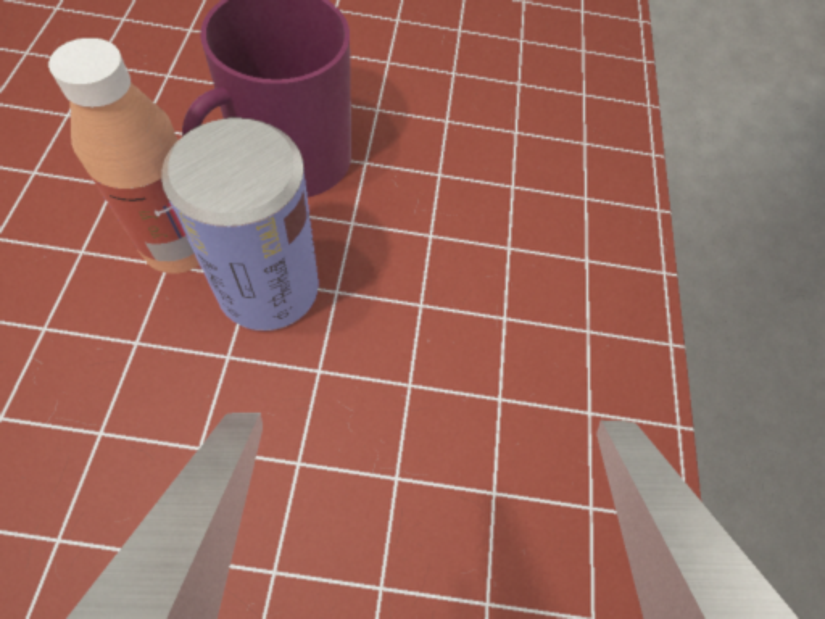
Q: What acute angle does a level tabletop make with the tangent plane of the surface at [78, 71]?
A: 0 deg
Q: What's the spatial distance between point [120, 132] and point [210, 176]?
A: 55 mm
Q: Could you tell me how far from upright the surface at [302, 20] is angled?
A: 0 deg
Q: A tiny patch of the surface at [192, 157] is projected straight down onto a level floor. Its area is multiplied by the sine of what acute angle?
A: 90 deg
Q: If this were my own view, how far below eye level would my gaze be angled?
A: 63 deg
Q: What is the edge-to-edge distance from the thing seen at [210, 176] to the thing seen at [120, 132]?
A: 15 mm
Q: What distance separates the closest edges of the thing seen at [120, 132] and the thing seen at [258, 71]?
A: 4 mm
